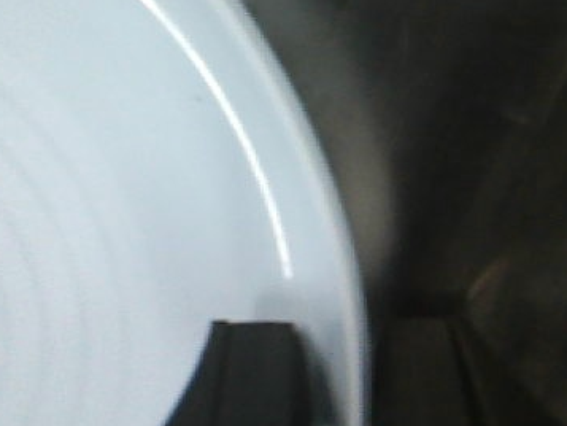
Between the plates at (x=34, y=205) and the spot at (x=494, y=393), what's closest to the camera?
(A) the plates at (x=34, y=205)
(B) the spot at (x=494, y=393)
(B)

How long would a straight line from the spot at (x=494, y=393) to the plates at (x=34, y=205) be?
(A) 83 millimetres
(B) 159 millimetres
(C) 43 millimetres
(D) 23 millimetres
(A)

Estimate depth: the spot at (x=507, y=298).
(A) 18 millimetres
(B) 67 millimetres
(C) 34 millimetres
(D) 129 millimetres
(D)

